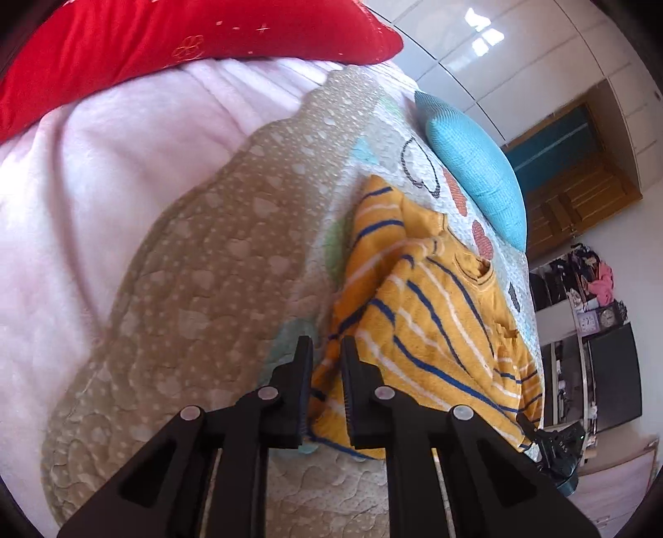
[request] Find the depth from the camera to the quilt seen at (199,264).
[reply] Around 0.135 meters
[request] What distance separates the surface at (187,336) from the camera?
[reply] Around 0.117 meters
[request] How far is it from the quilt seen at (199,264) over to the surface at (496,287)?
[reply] Around 0.423 meters
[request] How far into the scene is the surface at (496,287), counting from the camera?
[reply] Around 0.359 meters
